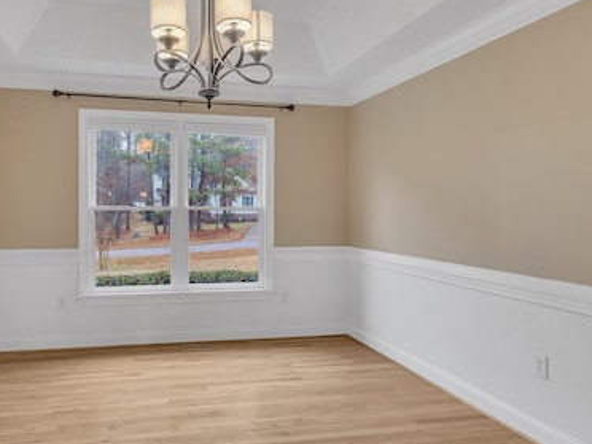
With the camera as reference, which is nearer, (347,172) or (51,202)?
(51,202)

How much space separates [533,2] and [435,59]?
2.69 ft

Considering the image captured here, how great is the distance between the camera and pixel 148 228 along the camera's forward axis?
160 inches

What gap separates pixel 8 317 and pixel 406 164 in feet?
11.9

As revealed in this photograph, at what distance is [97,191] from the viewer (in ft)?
12.7

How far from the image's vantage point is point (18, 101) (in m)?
3.51

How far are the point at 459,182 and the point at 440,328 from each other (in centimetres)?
107

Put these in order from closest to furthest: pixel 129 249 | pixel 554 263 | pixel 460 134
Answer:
pixel 554 263, pixel 460 134, pixel 129 249

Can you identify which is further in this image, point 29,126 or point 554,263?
point 29,126

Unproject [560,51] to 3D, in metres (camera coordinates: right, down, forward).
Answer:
(1.36, -0.90, 2.67)

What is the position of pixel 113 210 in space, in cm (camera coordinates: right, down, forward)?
(-169, -10, 391)

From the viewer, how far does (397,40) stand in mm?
3302

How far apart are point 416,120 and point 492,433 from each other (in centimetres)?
222

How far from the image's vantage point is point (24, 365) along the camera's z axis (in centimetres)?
328

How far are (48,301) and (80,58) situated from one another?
82.6 inches

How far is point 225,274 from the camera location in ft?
14.3

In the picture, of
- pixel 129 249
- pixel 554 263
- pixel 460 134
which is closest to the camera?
pixel 554 263

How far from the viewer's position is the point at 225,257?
14.3 ft

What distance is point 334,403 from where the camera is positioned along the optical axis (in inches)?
120

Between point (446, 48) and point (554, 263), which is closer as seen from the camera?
point (554, 263)

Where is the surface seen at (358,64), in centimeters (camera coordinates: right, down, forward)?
(47, -127, 377)

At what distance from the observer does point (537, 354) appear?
9.24ft

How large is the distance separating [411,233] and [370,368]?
1.13 m
